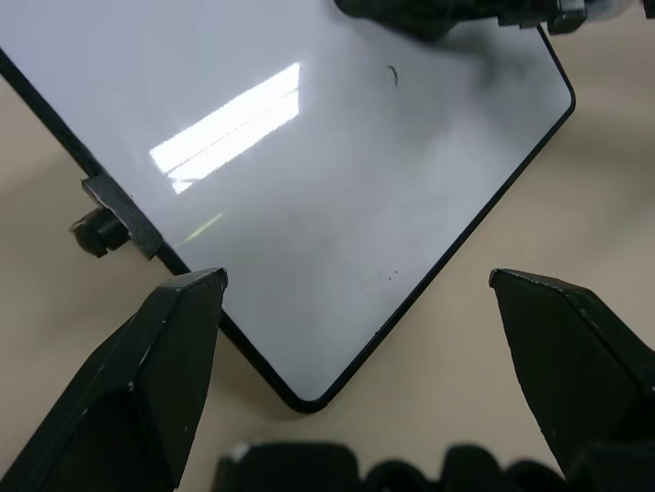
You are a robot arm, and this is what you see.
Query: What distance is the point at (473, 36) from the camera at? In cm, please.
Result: It's about 23.0 cm away.
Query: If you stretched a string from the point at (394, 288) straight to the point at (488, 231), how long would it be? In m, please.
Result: 0.072 m or so.
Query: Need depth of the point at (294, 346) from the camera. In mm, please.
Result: 159 mm.
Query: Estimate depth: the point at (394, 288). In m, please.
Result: About 0.186 m from the camera.
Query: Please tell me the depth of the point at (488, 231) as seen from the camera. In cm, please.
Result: Roughly 22.0 cm.
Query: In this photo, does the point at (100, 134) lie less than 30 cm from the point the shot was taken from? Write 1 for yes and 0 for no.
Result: 1
